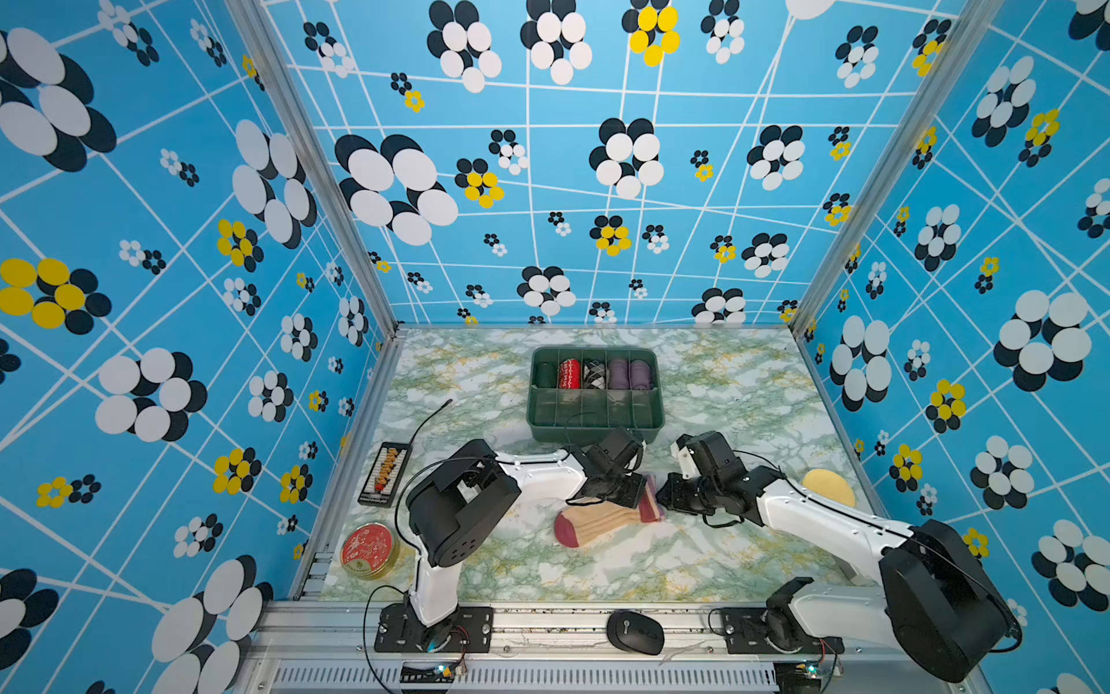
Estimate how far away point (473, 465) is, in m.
0.513
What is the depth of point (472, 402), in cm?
107.0
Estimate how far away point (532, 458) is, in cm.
59.5
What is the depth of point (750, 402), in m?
1.057
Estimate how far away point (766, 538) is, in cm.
85.2
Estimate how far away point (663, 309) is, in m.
1.225
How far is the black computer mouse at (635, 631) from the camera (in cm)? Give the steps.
Edge pixels: (607, 631), (663, 631)
Physical size ≈ 10.0 cm
Size in the image = 663 - 607 = 56 px
Focal length ≈ 430 px
Depth = focal length · physical size / size in the image = 430 · 10.0 / 56 = 76.8 cm
